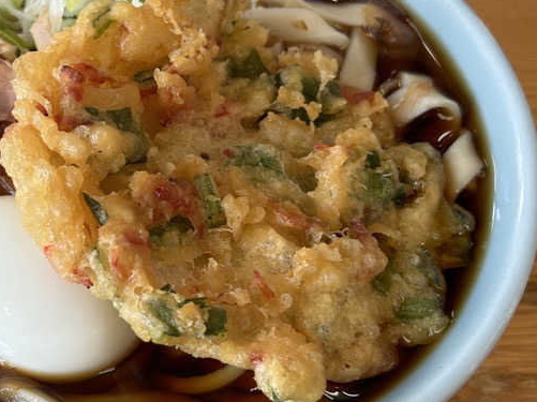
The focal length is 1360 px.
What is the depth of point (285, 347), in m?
0.308
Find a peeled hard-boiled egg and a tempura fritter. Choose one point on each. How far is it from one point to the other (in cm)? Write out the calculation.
Peeled hard-boiled egg: pixel (19, 298), depth ≈ 33.5 cm
Tempura fritter: pixel (230, 190), depth ≈ 33.0 cm
Gap in the image plane ≈ 5.8 cm
Depth gap = 33.5 - 33.0 = 0.5 cm
Distance = √(gap in the image plane² + depth gap²) = √(5.8² + 0.5²) = 5.8 cm
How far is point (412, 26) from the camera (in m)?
0.386
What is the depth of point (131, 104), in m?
0.339
